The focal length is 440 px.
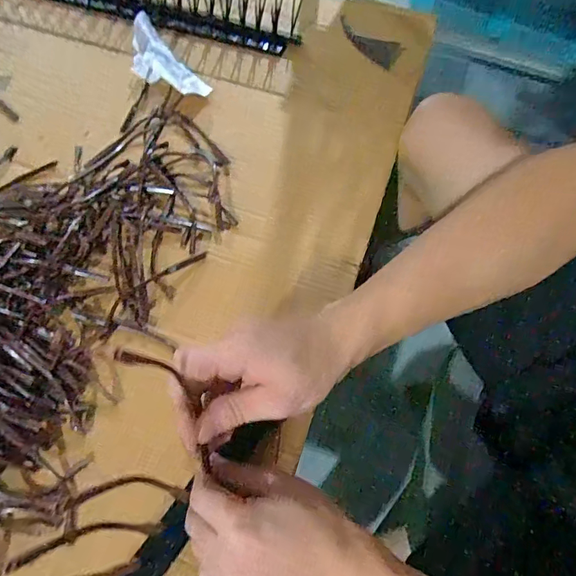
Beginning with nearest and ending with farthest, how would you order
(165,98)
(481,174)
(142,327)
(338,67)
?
(142,327)
(481,174)
(165,98)
(338,67)

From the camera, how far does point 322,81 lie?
2.034 feet

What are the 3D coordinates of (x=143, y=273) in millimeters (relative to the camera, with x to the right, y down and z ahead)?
(-146, -14, 444)

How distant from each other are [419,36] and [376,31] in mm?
68

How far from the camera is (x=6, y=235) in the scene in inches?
17.42

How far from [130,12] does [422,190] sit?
48.5 centimetres

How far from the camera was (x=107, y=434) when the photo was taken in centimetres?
38.2

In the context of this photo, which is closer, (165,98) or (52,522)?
(52,522)

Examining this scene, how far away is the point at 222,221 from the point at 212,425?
0.26 m

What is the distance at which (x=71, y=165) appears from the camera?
19.96 inches

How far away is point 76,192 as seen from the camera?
0.48 meters

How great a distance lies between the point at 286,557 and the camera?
272 mm

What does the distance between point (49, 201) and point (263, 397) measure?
34.1cm

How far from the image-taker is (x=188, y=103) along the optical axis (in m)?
0.56

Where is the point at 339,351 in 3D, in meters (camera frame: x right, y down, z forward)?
(0.038, 0.047, 0.322)

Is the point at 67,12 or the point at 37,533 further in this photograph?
the point at 67,12

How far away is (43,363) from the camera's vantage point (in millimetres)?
386

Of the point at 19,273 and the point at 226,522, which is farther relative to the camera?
the point at 19,273

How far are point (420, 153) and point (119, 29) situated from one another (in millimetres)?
458

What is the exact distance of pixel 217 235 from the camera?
480mm

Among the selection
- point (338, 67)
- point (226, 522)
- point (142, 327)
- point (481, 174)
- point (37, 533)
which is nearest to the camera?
point (226, 522)

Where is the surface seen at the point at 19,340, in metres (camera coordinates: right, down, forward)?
(-0.239, 0.047, 0.391)

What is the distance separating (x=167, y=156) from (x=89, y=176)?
89 mm
